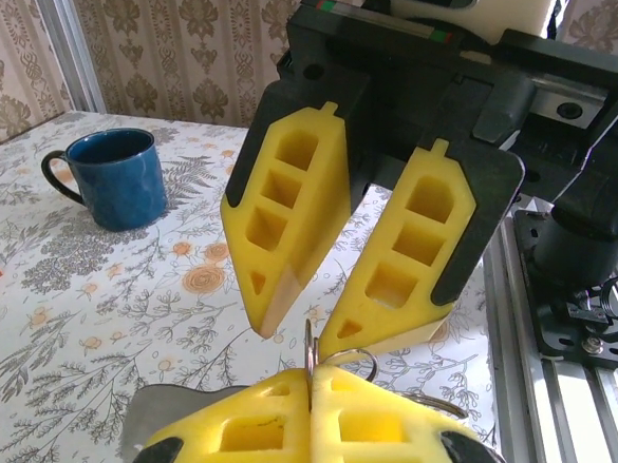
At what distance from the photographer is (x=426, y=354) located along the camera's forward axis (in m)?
0.319

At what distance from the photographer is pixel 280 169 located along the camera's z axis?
0.114 m

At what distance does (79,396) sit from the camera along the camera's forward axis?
11.38 inches

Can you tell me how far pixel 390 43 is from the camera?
0.113m

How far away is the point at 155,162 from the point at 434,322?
1.322 feet

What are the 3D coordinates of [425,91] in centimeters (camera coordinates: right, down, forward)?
(3.2, -3.9, 11.6)

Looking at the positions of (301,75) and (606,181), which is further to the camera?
(606,181)

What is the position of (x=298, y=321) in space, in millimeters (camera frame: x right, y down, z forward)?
(-9, 76, 346)

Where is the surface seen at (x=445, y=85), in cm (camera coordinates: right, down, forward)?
(3.7, -3.9, 11.1)

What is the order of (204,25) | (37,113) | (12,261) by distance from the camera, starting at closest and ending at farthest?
(12,261)
(204,25)
(37,113)

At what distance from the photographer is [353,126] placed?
0.119m

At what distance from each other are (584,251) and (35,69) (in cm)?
82.5

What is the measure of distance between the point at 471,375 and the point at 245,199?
0.261 metres

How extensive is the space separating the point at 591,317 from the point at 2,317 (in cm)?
49.1

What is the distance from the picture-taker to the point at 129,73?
746 mm

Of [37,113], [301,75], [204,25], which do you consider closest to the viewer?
[301,75]

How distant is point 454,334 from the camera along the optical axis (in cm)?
33.4

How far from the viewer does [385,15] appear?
0.120 meters

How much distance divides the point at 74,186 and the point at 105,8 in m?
0.353

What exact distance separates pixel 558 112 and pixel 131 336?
12.94 inches

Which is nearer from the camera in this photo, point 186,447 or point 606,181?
point 186,447

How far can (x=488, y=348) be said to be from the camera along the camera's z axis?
1.062 ft

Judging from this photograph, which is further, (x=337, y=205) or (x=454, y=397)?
(x=454, y=397)
